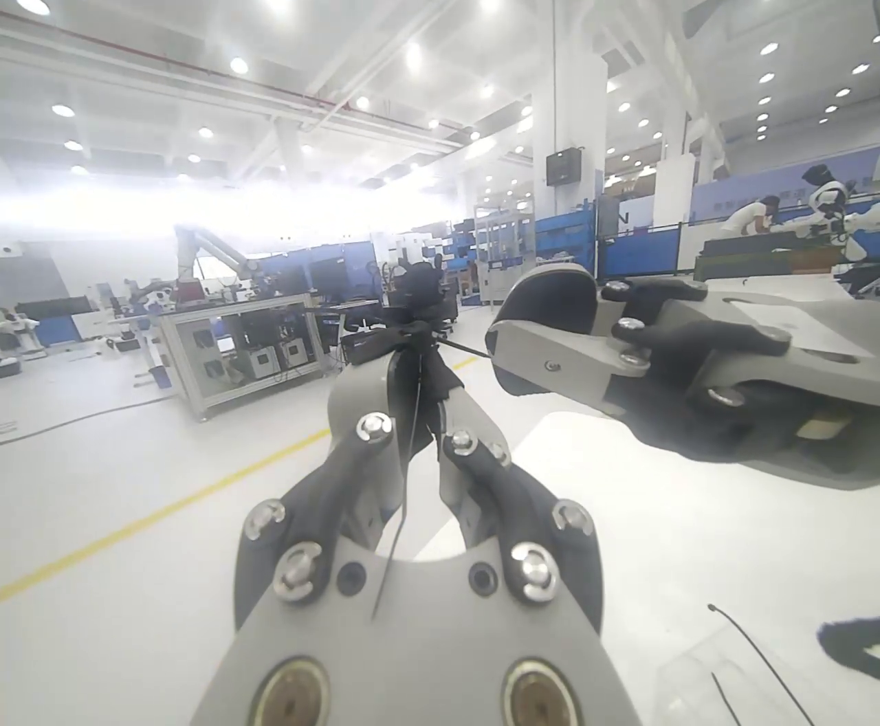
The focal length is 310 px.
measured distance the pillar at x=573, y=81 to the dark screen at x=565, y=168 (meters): 1.65
